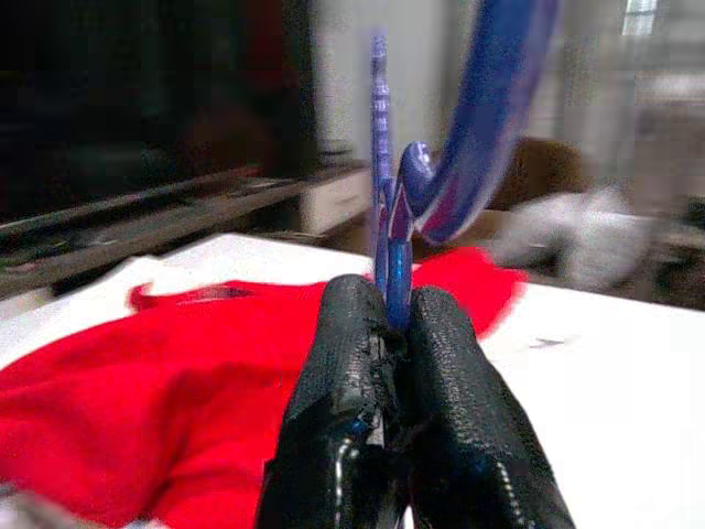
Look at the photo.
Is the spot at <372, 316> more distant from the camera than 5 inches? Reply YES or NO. NO.
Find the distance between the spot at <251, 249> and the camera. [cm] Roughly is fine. 74 centimeters.
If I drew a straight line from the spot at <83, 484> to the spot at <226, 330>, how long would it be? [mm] 123 millimeters.
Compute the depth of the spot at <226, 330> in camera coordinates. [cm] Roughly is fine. 33 centimeters.
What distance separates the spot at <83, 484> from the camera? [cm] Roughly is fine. 24 centimeters.
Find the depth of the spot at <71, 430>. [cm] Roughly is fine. 25 centimeters.
